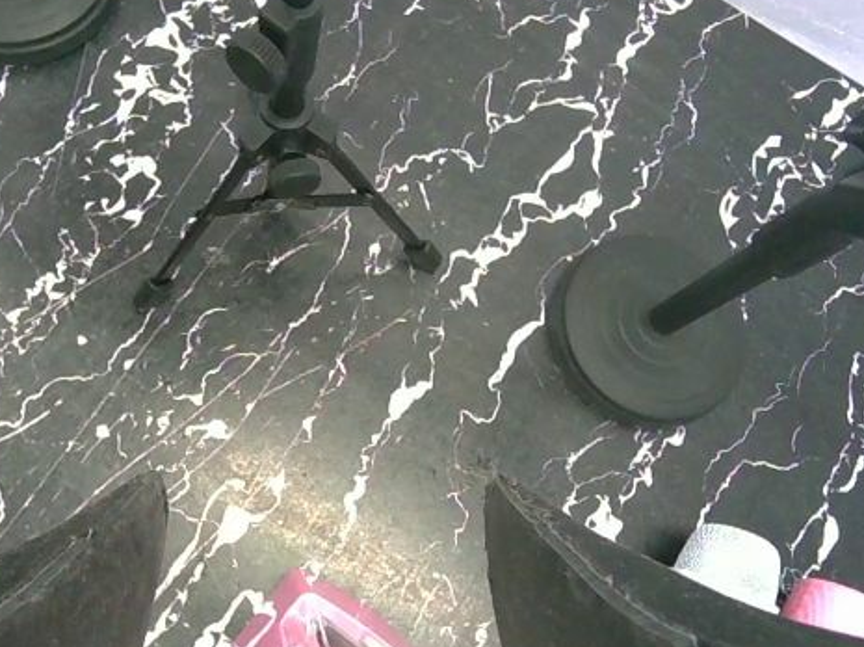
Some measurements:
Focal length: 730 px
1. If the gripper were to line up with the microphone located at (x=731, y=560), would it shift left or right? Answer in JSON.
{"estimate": "right"}
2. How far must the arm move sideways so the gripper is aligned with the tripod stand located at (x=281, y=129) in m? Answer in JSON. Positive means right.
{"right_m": -0.019}
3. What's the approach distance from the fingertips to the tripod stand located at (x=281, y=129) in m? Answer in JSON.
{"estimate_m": 0.200}
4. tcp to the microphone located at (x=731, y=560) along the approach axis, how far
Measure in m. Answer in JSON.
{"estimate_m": 0.081}
